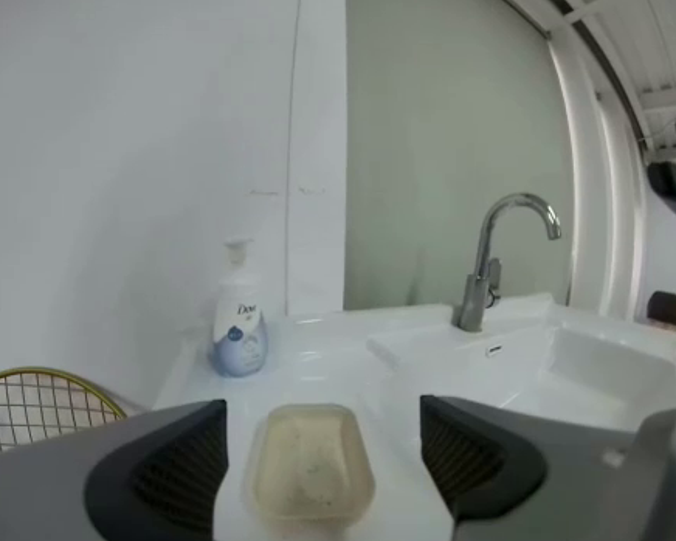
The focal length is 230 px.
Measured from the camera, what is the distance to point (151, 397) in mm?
292

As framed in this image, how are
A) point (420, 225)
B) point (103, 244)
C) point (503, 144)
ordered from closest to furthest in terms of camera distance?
1. point (103, 244)
2. point (420, 225)
3. point (503, 144)

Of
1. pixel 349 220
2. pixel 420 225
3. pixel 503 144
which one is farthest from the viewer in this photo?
pixel 503 144

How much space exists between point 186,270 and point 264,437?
0.267 meters

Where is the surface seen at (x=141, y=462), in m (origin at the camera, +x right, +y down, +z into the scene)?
(-0.041, 0.040, 0.030)

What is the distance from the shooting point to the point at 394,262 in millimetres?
579

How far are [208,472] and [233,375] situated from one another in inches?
8.27

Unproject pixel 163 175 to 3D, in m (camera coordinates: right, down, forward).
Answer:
(-0.254, -0.146, 0.284)

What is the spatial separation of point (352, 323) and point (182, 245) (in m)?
0.293

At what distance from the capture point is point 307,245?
36.5 centimetres

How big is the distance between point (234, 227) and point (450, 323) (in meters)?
0.432

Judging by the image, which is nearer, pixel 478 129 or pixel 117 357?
pixel 117 357

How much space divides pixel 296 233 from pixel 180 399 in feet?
0.889

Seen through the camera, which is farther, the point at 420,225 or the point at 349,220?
the point at 420,225

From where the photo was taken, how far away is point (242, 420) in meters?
0.178

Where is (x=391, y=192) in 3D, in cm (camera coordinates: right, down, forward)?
(13.1, -19.0, 56.0)

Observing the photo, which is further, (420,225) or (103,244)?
(420,225)

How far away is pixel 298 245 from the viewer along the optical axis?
361mm

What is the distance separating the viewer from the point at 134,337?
281 millimetres

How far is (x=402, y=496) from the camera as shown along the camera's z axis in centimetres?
12.7

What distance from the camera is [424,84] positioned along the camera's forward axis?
0.578 m

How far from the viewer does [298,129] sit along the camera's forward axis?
0.344 m

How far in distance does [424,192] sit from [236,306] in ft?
1.799
